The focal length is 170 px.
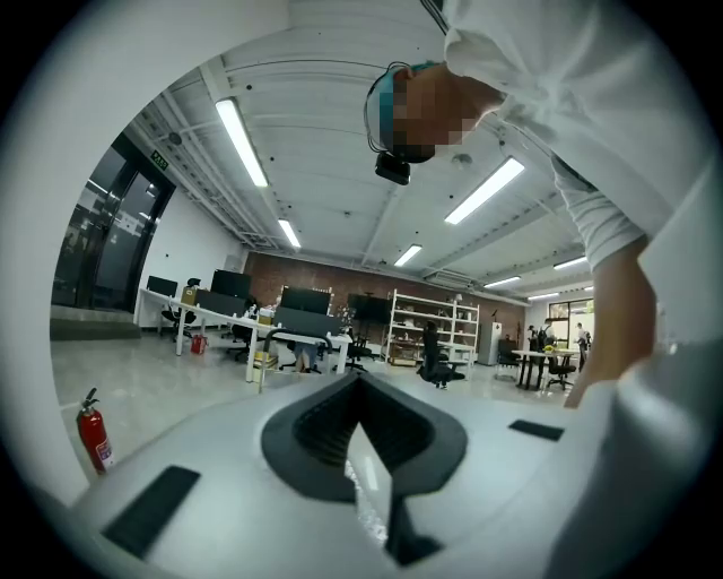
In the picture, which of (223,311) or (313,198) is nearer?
(223,311)

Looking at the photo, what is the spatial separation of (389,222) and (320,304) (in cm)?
199.5

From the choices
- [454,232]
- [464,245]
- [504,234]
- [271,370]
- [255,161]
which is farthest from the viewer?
[464,245]

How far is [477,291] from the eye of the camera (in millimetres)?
4813

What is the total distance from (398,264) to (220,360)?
13.140 feet

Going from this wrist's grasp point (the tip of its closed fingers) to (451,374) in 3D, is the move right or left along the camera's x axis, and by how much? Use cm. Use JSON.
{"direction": "right", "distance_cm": 113.8}

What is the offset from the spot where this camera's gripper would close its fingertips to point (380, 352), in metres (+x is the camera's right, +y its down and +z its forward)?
(0.549, 1.782, 4.678)

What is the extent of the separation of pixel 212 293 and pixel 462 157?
3.074 metres

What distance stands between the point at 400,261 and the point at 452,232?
1352 mm

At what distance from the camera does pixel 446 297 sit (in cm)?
504.0

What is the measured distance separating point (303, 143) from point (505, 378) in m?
6.063

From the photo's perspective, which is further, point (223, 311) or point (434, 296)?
point (434, 296)

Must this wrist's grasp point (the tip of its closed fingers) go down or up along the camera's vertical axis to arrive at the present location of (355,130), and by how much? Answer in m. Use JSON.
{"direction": "up", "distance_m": 1.654}

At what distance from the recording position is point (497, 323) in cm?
483.5

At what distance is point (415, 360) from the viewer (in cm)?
427.6

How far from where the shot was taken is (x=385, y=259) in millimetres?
4704

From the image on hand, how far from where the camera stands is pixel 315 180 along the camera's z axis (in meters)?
2.153

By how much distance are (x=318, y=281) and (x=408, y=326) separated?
280.0 cm

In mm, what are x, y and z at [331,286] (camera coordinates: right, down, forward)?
(-820, -77, 4691)

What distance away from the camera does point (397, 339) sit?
4.412 meters

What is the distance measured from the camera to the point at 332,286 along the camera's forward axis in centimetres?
469.7

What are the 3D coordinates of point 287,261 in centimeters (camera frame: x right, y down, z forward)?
(-209.7, -79.1, 461.3)

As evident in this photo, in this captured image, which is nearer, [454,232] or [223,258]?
[454,232]

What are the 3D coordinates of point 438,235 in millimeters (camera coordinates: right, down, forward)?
(1541, -1065, 3127)

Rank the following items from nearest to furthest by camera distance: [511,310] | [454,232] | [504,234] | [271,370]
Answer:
1. [271,370]
2. [504,234]
3. [454,232]
4. [511,310]

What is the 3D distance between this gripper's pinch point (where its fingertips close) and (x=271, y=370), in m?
1.261

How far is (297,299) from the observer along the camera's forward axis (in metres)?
1.996
